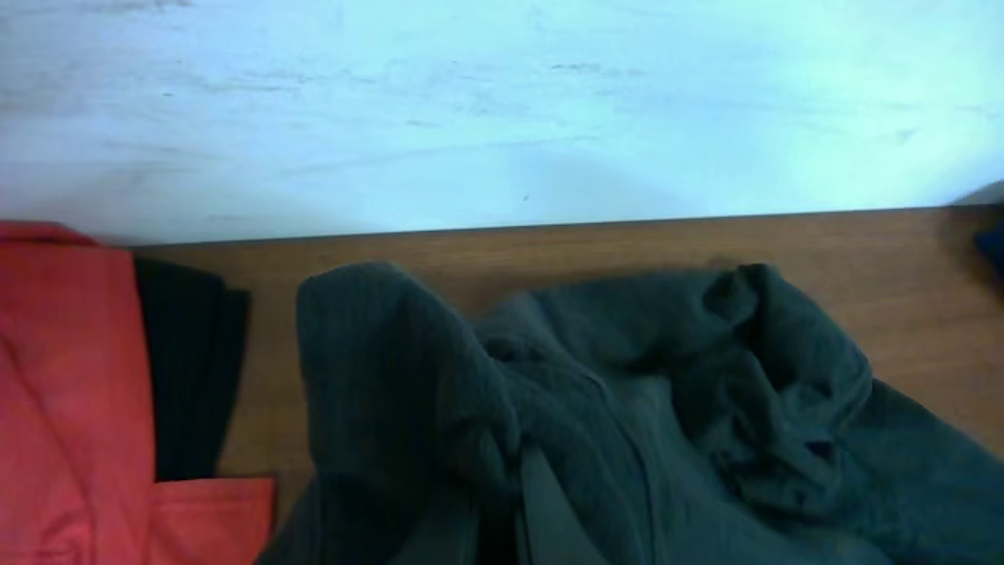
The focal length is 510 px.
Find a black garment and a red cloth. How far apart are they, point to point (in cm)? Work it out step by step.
Black garment: pixel (193, 311), depth ~ 29.9 cm
Red cloth: pixel (88, 512), depth ~ 23.7 cm
Gap across the image ~ 9.2 cm
Depth gap = 29.9 - 23.7 = 6.2 cm
Total distance = sqrt(gap across the image**2 + depth gap**2) = sqrt(9.2**2 + 6.2**2) = 11.1 cm
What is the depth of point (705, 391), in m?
0.304
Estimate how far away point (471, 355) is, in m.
0.112
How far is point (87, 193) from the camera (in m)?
0.273
